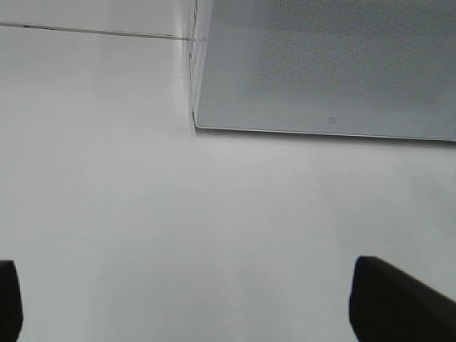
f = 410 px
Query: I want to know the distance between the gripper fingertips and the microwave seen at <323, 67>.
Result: About 419 millimeters
